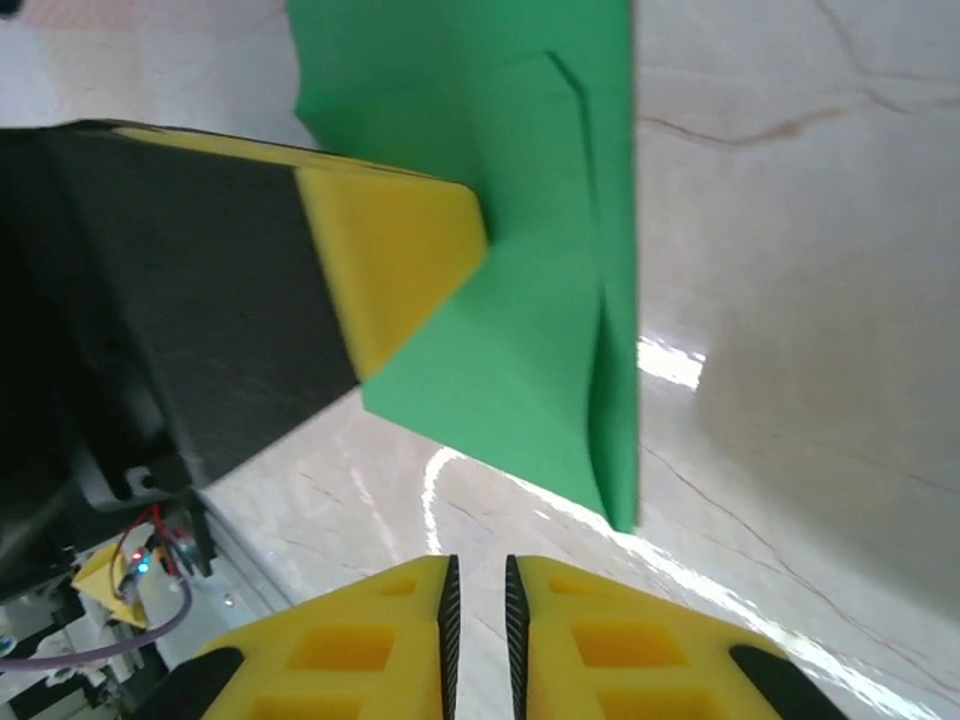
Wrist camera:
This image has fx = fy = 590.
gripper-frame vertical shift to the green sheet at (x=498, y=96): 6.9 cm up.
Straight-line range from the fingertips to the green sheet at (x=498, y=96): 8.5 cm.
